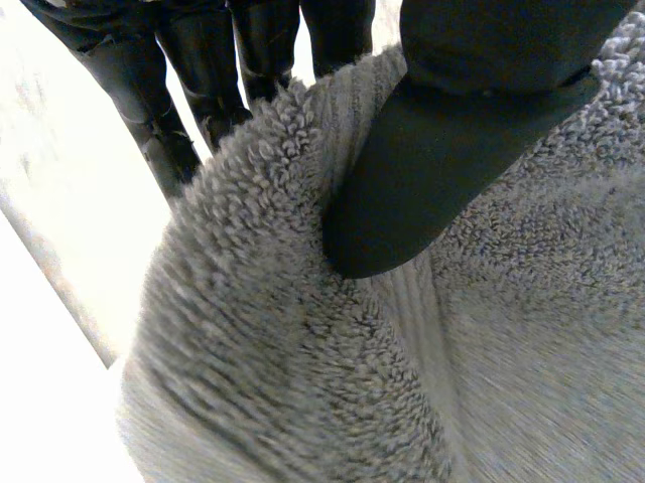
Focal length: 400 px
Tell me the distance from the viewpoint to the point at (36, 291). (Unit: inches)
Approx. 20.4 inches
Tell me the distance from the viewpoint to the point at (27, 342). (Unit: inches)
Approx. 18.1 inches
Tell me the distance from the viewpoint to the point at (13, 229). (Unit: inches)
Approx. 20.9 inches
